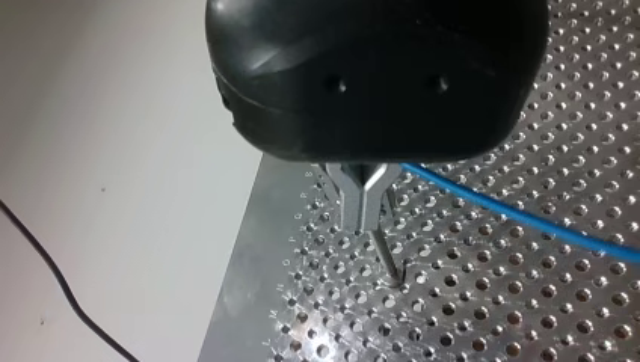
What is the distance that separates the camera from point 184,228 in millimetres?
1305

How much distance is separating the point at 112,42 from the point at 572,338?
1.914 metres

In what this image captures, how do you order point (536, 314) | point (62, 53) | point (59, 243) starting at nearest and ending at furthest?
point (536, 314)
point (59, 243)
point (62, 53)

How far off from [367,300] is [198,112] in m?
1.302

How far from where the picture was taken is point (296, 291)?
0.342 meters

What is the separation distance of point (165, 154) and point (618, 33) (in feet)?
4.300

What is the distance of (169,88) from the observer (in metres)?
1.591

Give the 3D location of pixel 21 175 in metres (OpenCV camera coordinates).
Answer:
(-1.030, -0.052, 1.571)

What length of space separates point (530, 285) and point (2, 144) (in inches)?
75.42

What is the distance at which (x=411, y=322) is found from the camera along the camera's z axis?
310 millimetres

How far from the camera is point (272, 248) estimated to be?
365 mm

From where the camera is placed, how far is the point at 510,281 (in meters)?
0.304

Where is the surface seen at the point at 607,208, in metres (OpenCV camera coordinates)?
(0.191, 0.012, 0.311)

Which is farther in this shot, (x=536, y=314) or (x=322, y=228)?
(x=322, y=228)

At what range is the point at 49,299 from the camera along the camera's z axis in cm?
113.3

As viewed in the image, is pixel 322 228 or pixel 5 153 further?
pixel 5 153

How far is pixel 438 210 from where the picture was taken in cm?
34.2

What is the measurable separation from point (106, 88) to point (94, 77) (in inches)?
3.88

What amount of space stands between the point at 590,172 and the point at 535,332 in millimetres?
123

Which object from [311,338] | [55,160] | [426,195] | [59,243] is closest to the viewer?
[311,338]

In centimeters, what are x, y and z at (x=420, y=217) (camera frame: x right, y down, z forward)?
(7.2, 2.0, 34.3)

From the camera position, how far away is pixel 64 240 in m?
1.392

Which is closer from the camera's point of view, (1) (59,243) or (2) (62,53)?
(1) (59,243)
